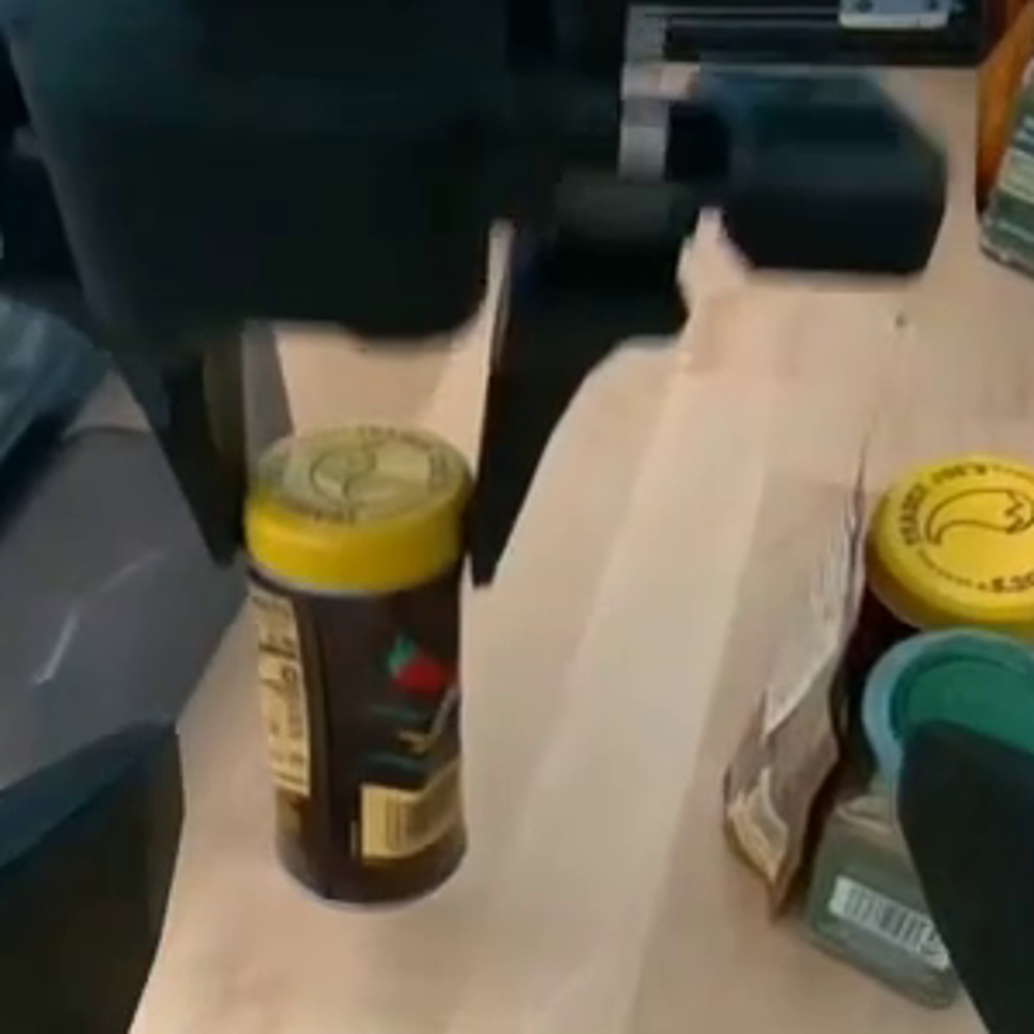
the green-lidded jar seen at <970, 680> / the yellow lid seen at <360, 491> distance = 130 mm
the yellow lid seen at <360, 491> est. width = 42 mm
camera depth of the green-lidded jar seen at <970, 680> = 227 mm
